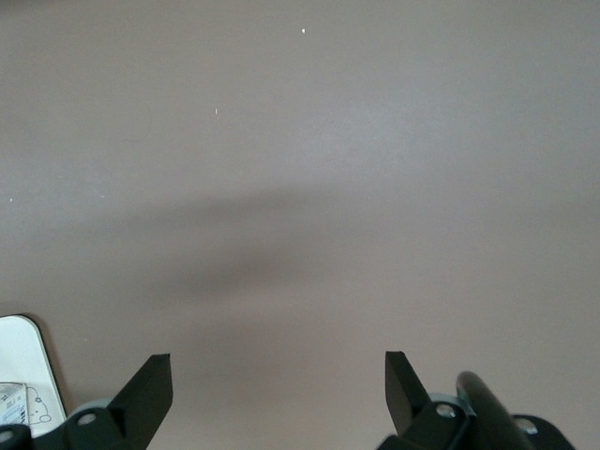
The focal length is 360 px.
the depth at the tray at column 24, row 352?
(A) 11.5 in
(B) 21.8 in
B
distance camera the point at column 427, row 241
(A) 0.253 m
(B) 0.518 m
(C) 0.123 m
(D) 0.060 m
B
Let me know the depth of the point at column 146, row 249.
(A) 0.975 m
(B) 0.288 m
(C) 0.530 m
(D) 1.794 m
C
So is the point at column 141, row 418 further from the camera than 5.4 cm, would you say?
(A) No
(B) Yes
B
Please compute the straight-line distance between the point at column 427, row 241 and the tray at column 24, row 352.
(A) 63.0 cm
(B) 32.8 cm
A
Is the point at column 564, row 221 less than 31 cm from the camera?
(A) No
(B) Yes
A
